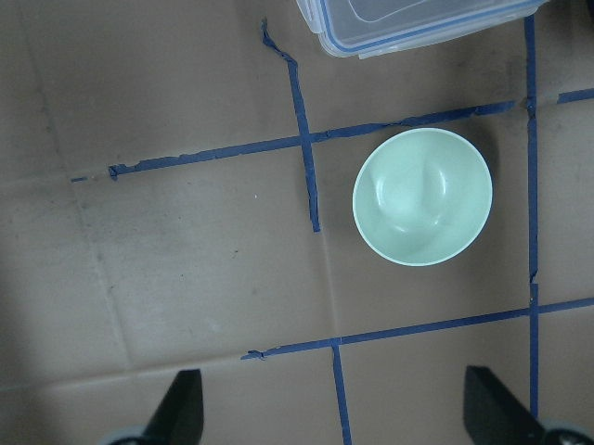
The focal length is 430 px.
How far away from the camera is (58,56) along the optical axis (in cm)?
41.9

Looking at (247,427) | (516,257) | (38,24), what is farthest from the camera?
(247,427)

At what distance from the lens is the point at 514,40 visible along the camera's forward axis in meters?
0.427

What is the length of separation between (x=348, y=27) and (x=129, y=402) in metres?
0.486

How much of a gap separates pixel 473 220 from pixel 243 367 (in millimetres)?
311

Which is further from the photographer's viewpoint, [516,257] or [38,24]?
[516,257]

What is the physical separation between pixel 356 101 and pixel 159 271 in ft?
0.927

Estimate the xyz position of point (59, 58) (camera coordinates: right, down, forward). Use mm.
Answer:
(-239, -158, 419)

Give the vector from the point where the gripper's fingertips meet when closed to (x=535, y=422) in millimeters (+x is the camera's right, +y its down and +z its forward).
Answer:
(50, -6, -47)

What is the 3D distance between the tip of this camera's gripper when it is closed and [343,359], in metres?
0.371

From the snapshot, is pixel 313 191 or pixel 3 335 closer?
pixel 313 191

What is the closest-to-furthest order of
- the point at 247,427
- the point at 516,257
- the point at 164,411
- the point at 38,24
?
the point at 164,411 < the point at 38,24 < the point at 516,257 < the point at 247,427

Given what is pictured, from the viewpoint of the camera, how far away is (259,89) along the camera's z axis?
1.417ft

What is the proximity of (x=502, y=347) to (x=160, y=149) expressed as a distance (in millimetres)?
455

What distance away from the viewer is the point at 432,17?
34.5cm

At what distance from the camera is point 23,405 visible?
0.519m

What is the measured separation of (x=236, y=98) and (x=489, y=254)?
32.6 cm

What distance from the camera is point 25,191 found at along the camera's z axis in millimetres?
450

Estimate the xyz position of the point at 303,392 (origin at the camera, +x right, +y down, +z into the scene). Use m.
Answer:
(0.000, 0.212, 0.523)

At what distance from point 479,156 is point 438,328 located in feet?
0.708

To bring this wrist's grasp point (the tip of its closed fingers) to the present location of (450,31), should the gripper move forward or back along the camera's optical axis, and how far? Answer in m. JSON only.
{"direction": "forward", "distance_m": 0.192}

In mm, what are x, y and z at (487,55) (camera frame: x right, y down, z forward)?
(186, -165, 430)

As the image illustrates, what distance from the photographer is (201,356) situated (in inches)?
19.98

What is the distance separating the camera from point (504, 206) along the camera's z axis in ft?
1.545

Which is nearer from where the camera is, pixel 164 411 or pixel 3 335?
pixel 164 411

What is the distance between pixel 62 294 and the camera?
48.3cm

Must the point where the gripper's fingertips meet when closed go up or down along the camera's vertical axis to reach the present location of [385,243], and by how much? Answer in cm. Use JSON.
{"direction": "up", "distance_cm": 3.5}
